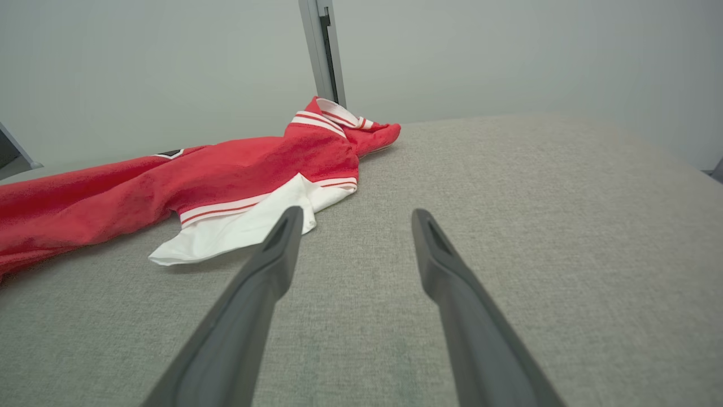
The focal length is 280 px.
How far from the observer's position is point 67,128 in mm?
742

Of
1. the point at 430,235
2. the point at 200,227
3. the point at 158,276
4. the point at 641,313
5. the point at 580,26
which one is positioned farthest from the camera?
the point at 580,26

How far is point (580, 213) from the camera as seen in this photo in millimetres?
210

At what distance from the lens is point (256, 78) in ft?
2.077

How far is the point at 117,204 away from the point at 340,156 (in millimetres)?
196

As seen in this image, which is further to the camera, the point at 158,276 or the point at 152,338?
the point at 158,276

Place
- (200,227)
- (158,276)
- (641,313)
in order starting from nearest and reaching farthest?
(641,313) → (158,276) → (200,227)

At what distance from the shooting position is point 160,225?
0.827 feet

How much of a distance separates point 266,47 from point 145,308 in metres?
0.579

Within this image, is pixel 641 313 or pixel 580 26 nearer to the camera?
pixel 641 313

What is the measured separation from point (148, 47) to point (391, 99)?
1.859 feet

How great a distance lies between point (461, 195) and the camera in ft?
0.794

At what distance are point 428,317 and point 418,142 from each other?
229mm

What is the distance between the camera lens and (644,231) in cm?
19.0

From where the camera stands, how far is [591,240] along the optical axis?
0.621 ft

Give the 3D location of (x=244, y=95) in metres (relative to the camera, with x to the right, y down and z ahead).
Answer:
(-0.277, -0.253, 0.659)

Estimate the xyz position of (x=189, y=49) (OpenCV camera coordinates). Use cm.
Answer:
(-38.0, -33.8, 60.1)

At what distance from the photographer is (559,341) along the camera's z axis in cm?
14.1

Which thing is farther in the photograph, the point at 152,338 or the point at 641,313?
the point at 152,338

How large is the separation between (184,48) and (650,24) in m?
0.978

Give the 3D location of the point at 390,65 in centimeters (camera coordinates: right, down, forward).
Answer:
(6.7, -29.7, 59.9)

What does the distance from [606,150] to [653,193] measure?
77mm

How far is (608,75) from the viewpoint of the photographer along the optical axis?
1.883 ft
